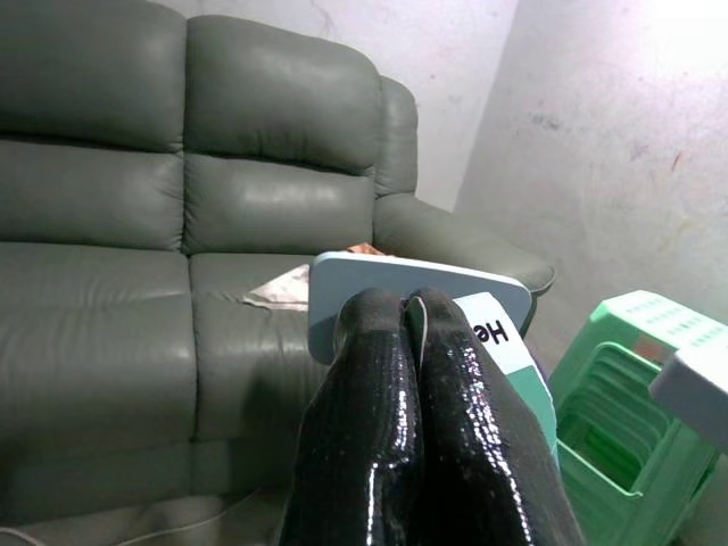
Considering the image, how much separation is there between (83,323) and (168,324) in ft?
0.43

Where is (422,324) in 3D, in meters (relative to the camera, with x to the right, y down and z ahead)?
(0.009, 0.008, 0.077)

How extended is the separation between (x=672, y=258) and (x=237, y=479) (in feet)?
3.62

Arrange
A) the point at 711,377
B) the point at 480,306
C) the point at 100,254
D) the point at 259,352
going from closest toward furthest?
the point at 480,306, the point at 711,377, the point at 259,352, the point at 100,254

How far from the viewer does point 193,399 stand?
746mm

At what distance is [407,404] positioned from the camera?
6.2cm

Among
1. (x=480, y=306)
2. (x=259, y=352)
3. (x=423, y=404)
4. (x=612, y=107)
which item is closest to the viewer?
(x=423, y=404)

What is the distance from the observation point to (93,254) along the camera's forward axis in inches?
38.09

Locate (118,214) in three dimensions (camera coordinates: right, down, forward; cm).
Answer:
(-55.6, -13.4, 102.4)

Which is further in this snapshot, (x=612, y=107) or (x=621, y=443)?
(x=612, y=107)

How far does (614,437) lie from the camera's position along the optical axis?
34.60 inches

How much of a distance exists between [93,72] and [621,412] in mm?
1277

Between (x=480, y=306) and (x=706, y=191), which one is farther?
(x=706, y=191)

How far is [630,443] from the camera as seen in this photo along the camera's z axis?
2.827ft

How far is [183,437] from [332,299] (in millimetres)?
351

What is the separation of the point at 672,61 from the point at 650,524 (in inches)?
41.50

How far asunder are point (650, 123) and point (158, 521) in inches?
57.10

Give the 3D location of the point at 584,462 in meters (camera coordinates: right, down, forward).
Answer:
(0.422, 0.366, 0.890)

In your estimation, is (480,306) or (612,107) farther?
(612,107)

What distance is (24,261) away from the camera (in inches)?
34.70

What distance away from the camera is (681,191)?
1092 mm

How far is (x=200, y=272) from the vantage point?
1.01 m

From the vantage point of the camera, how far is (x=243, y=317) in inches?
33.66
